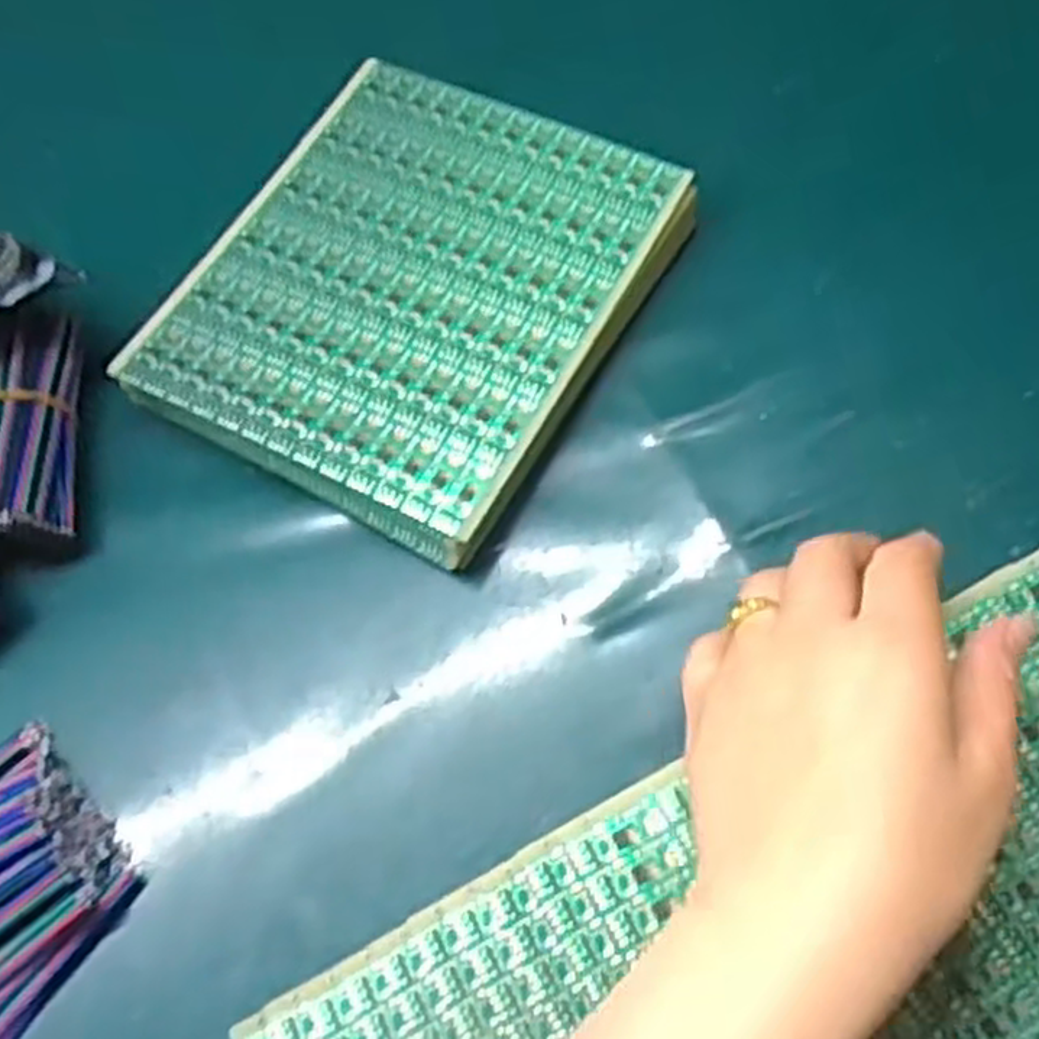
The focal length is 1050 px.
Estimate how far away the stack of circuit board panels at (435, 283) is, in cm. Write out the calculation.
Edge pixels: (533, 112), (287, 482)
Physical span ≈ 18.6 cm
Span in pixels = √((533 - 287)² + (482 - 112)²) = 444 px
Distance from the camera = focal length × physical span / span in pixels = 1050 × 18.6 / 444 = 44.0 cm
